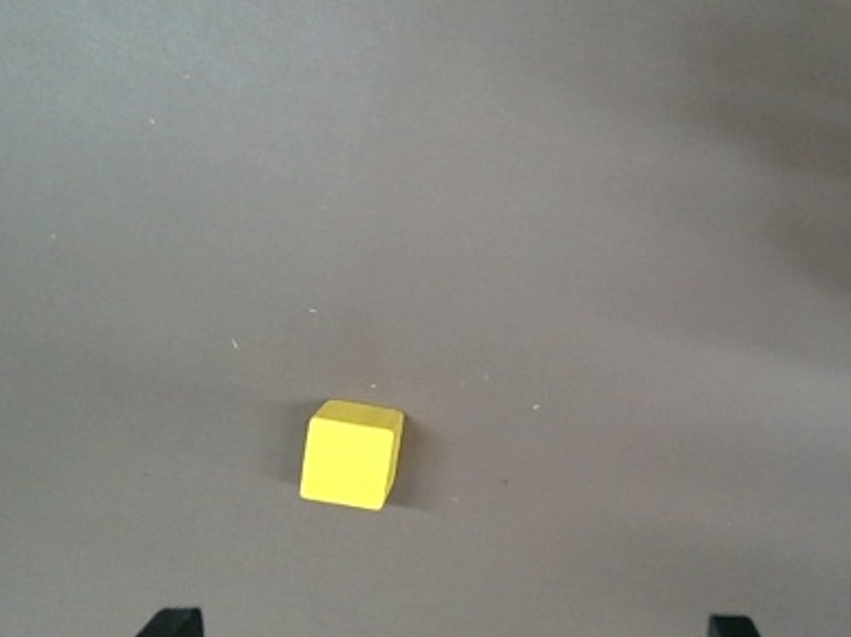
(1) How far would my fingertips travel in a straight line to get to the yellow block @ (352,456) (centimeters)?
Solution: It measures 34.3cm.
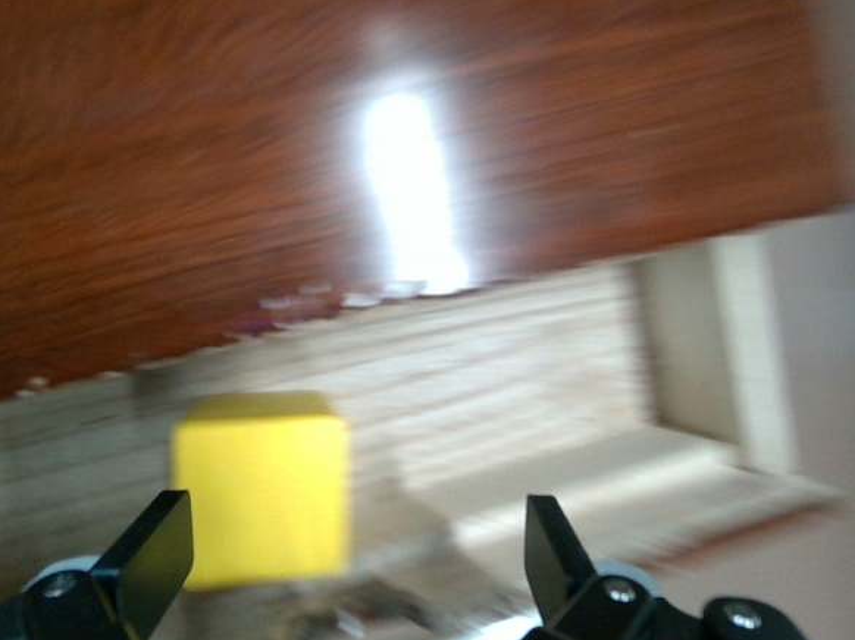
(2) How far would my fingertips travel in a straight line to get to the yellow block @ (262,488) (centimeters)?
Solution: It measures 3.0cm.
